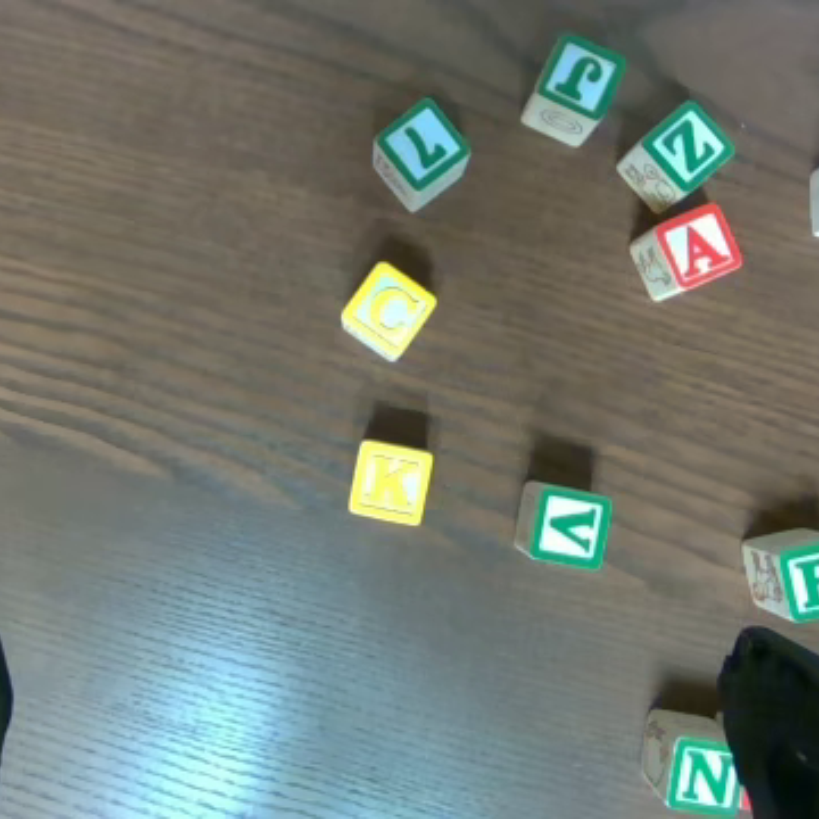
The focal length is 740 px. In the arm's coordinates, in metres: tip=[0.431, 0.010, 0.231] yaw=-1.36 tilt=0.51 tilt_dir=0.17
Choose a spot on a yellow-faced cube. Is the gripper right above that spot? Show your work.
Yellow-faced cube: at (390, 308)
Going straight down, the gripper lands at: (342, 513)
Offset right in the picture ≈ 0.018 m
Offset up in the picture ≈ 0.086 m
Picture right, in the arm's axes = (cos(yaw), sin(yaw)) = (cos(-1.36), sin(-1.36)) = (0.209, -0.978)
Picture up, in the arm's axes = (-sin(yaw), cos(yaw)) = (0.978, 0.209)
Move = offset right × picture right + offset up × picture up = 0.018 × (0.209, -0.978) + 0.086 × (0.978, 0.209) = (0.088, 0.000) m
New position = tip + move = (0.431, 0.010) + (0.088, 0.000) = (0.519, 0.010) m
Distance to move = √(0.088² + 0.000²) = 0.088 m
Lined up (within 0.02 m)? 0.088 ≥ 0.02, so no
